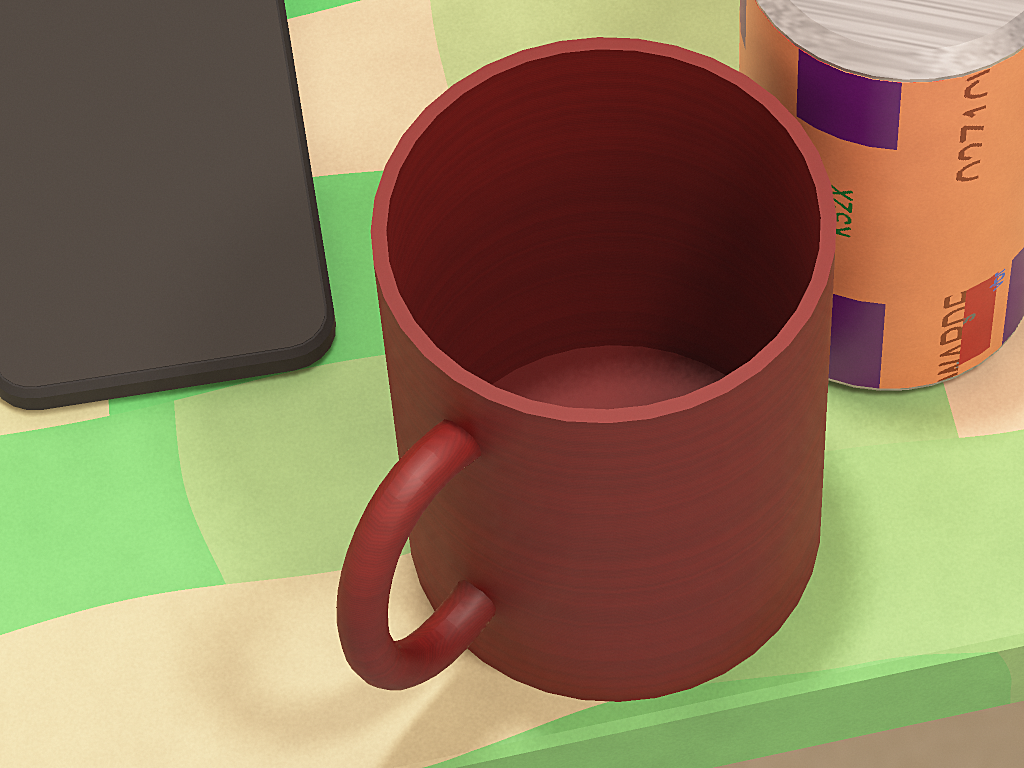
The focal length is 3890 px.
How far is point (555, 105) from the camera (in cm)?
77.6
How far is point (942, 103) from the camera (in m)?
0.755
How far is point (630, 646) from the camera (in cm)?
79.2
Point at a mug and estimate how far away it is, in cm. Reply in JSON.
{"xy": [597, 296], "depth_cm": 83.7}
